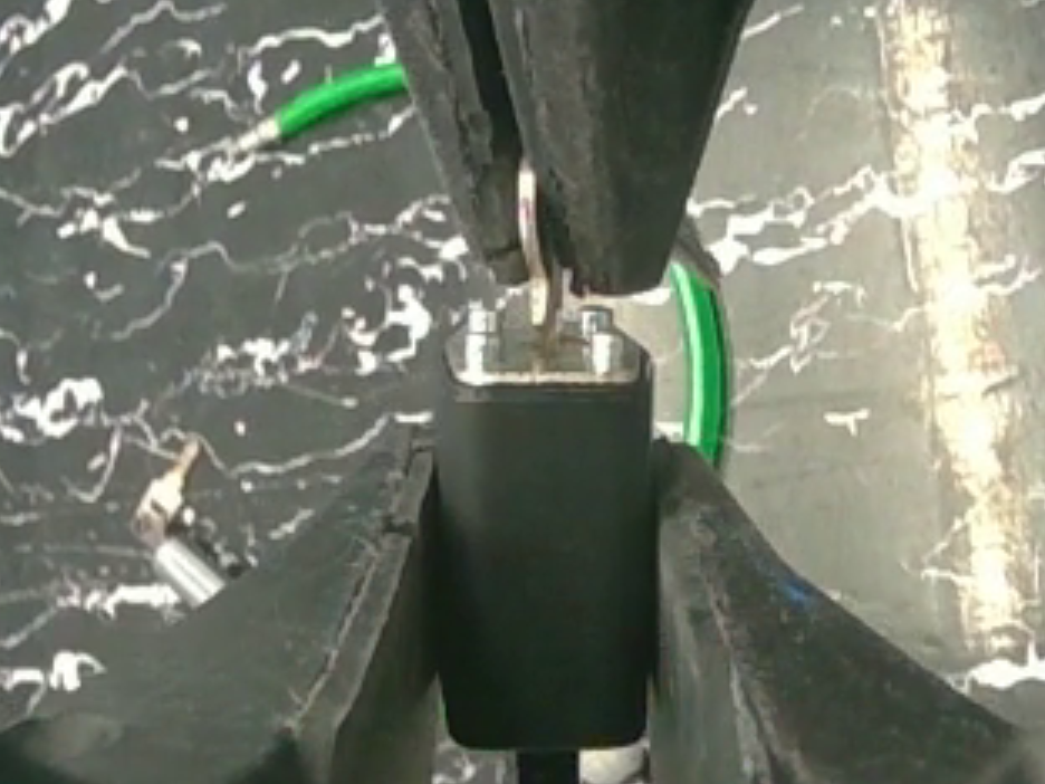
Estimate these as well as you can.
> Okay, and how long is the small black padlock at <544, 494>? (Unit: centimetres)
3.5 cm
> How wide should I open the fingers to get around the small black padlock at <544, 494>? (Unit: centimetres)
1.8 cm
> Depth estimate for the small black padlock at <544, 494>, please. (Unit: centimetres)
11.6 cm
